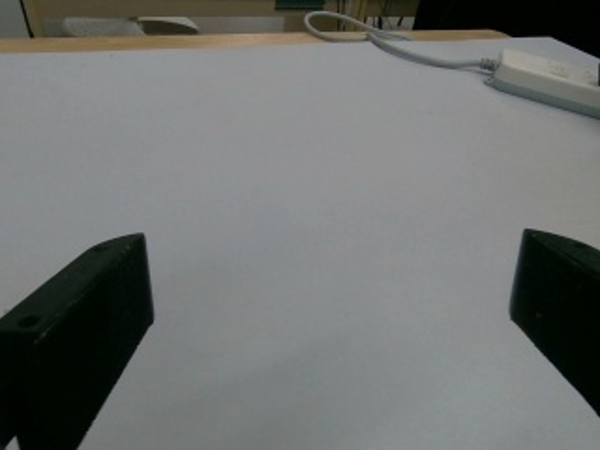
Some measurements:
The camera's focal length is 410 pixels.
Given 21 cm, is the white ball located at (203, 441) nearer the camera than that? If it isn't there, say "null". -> null
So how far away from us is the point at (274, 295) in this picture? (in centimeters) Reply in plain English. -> Roughly 20 cm.
